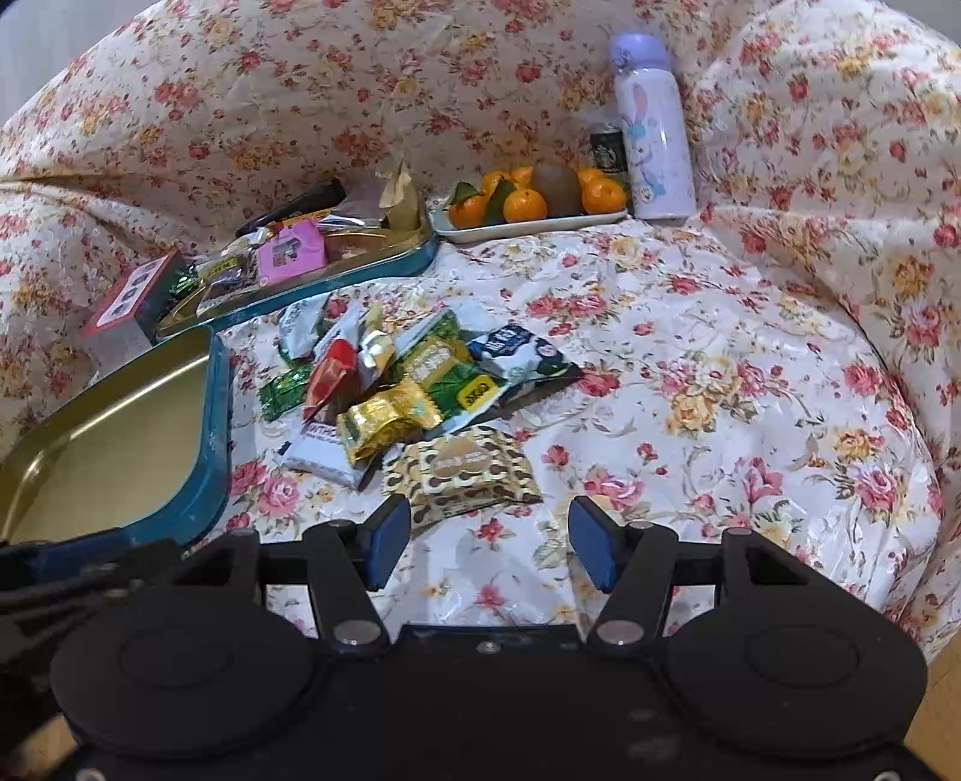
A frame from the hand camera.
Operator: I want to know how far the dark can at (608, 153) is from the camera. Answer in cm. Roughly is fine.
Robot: About 41 cm.
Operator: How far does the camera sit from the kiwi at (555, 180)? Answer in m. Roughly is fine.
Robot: About 0.39 m.
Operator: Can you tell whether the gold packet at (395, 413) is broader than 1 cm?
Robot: Yep.
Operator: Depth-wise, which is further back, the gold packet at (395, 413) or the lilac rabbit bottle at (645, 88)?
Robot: The lilac rabbit bottle.
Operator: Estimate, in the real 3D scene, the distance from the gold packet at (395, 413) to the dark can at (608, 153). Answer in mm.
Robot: About 372 mm.
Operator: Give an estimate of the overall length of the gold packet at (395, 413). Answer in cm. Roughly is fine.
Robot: About 5 cm.
